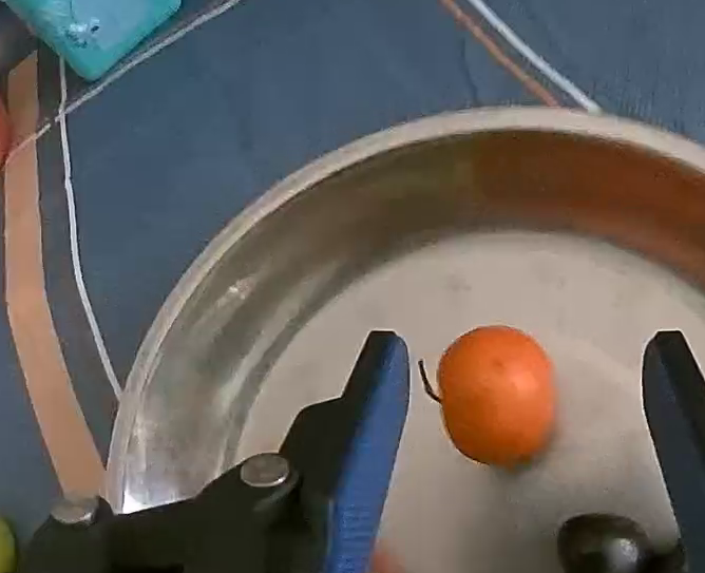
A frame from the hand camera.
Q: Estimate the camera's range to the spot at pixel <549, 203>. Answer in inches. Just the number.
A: 7.6
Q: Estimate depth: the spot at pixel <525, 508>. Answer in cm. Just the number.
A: 17.7
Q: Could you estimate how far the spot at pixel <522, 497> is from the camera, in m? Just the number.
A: 0.178
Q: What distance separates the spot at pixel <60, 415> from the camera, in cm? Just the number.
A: 24.4
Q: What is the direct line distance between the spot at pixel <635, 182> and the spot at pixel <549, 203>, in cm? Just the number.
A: 2.9
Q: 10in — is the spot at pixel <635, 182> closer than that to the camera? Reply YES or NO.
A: YES
